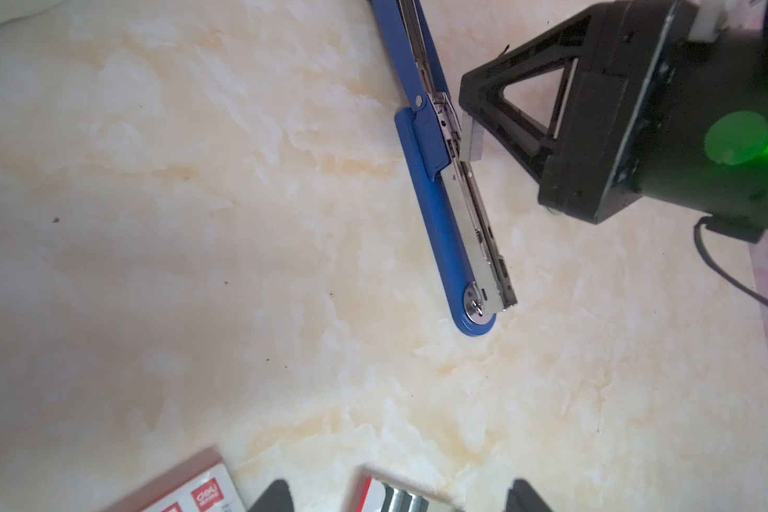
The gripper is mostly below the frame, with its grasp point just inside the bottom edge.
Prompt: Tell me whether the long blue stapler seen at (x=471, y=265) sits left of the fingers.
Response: No

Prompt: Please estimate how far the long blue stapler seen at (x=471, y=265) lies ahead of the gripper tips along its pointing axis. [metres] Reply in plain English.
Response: The fingertips would come level with the long blue stapler seen at (x=471, y=265) after a forward move of 0.158 m.

